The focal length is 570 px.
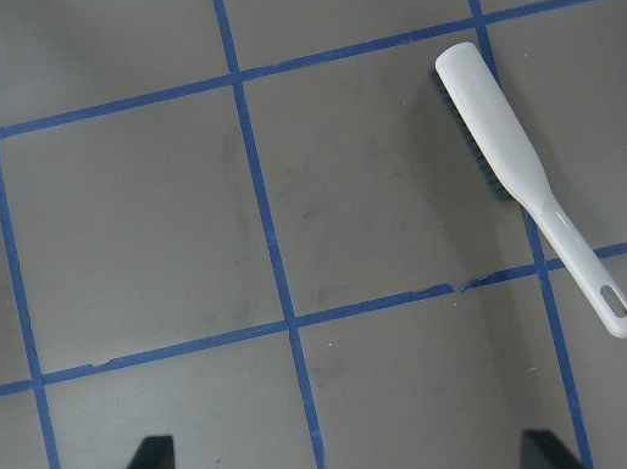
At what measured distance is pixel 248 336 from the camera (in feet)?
1.713

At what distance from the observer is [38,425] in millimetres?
519

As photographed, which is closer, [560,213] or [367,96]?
[560,213]

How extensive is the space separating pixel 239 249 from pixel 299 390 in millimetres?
142

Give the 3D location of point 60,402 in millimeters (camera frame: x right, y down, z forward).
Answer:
(-236, 157, 520)

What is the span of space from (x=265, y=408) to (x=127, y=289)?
6.67 inches

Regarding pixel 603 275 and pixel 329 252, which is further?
pixel 329 252

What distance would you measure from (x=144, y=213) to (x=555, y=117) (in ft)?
1.285

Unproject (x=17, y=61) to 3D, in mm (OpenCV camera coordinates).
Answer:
(-280, -164, 533)

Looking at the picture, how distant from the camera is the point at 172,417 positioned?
519 mm

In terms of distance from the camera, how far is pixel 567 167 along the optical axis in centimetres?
52.7

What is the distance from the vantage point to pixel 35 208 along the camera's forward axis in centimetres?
52.7

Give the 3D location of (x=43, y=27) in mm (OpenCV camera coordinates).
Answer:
(-256, -197, 534)

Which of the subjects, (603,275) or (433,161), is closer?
(603,275)

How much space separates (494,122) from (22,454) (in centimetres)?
52.0

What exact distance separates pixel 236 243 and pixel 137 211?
0.097m

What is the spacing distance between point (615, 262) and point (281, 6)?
39.0 centimetres

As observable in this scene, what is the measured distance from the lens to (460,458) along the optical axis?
51.7 cm

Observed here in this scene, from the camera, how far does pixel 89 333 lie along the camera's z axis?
0.522m

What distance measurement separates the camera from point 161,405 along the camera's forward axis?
52.0cm

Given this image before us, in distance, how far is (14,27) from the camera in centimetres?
53.4
